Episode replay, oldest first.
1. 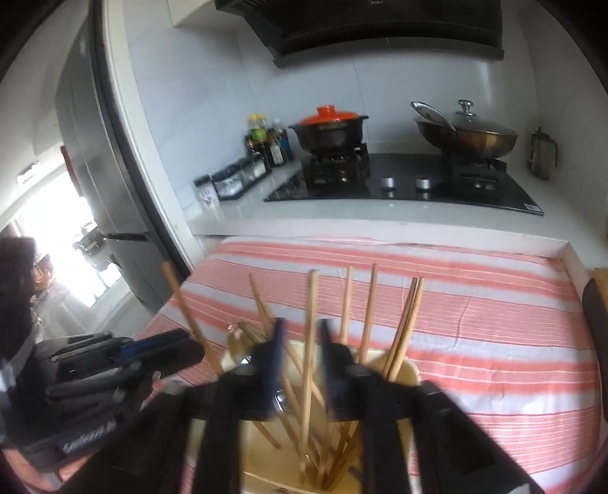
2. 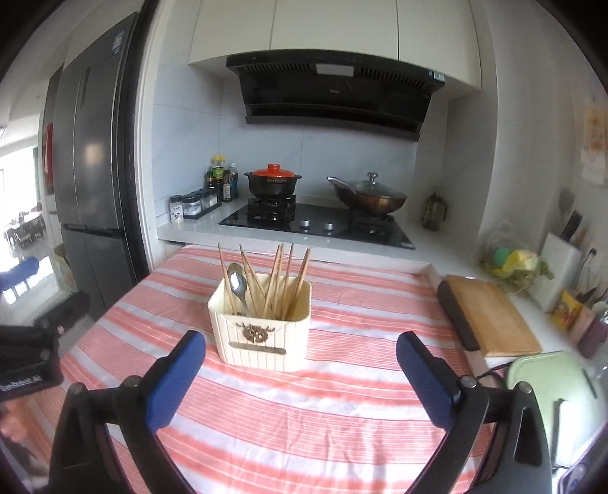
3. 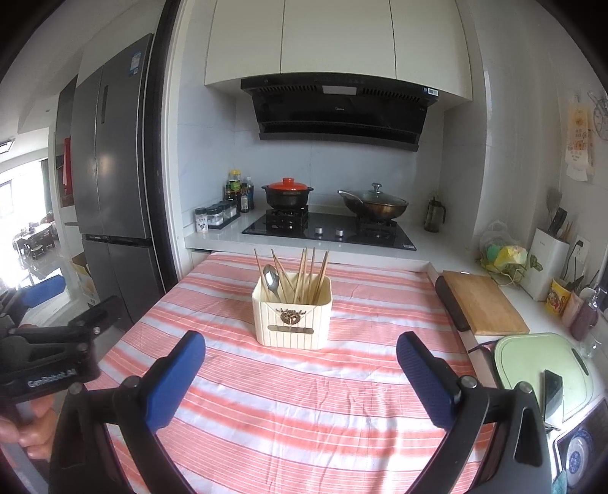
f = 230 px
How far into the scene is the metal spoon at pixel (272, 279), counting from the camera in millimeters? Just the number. 536
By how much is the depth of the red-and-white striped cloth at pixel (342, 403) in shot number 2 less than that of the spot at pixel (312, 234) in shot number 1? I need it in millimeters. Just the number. 183
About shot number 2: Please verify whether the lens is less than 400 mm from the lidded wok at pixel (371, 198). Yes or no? No
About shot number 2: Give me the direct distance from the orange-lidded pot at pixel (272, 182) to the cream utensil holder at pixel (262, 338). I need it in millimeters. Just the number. 717
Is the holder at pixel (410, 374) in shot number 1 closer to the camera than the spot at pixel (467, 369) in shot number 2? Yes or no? Yes
